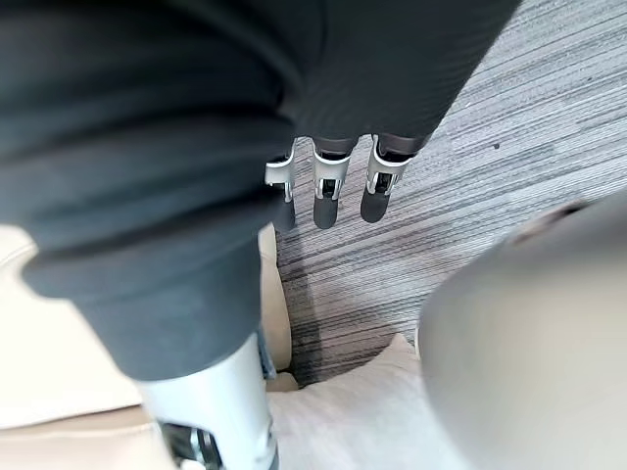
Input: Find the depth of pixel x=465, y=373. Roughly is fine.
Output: 9 centimetres
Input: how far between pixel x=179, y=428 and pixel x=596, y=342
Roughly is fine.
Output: 9 centimetres
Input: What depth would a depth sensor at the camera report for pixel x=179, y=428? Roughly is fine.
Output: 6 centimetres
